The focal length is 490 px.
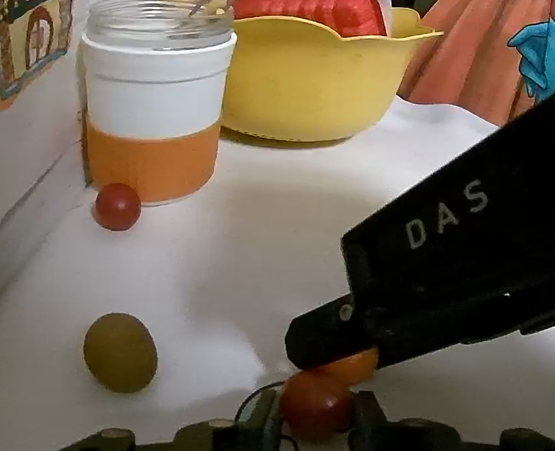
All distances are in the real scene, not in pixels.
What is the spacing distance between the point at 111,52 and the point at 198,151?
7.7 cm

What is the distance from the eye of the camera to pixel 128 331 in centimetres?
16.4

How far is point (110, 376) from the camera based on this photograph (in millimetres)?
158

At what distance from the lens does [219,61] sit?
245mm

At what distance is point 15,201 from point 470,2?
67.6cm

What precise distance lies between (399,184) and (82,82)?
21.9 cm

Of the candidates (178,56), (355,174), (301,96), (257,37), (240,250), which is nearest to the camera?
(178,56)

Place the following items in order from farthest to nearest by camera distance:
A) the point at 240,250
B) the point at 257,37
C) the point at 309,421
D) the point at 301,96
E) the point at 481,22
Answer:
1. the point at 481,22
2. the point at 301,96
3. the point at 257,37
4. the point at 240,250
5. the point at 309,421

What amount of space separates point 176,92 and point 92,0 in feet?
0.264

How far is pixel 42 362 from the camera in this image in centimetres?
17.2

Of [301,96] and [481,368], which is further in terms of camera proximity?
[301,96]

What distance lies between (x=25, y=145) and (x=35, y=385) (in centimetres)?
10.9

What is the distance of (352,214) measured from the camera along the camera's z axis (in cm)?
29.3

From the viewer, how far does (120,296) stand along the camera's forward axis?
8.32 inches

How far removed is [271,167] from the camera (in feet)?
1.084

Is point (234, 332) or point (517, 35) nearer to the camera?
point (234, 332)

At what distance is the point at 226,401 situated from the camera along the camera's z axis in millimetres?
172

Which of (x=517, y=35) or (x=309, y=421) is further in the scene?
(x=517, y=35)

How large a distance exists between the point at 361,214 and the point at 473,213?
0.721 feet

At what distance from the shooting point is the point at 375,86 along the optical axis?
329 millimetres

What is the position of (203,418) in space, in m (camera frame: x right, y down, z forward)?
(-0.027, 0.068, 0.164)

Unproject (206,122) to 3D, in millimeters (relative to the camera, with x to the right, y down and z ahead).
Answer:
(-40, -57, 265)

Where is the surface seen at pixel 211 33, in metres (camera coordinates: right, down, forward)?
(-0.035, -0.101, 0.240)
